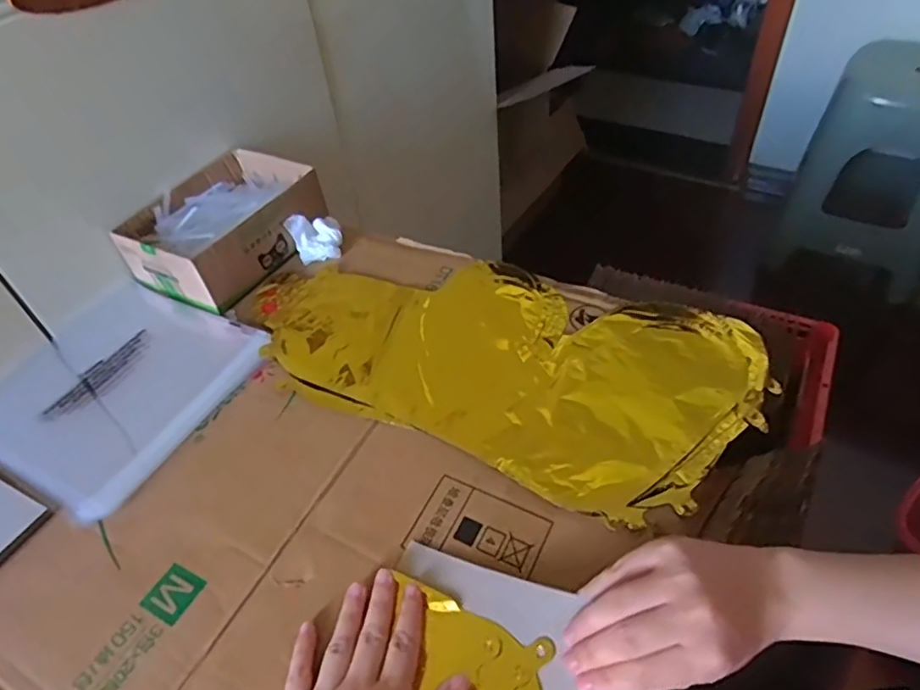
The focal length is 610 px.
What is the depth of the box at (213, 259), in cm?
66.7
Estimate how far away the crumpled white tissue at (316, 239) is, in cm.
65.3
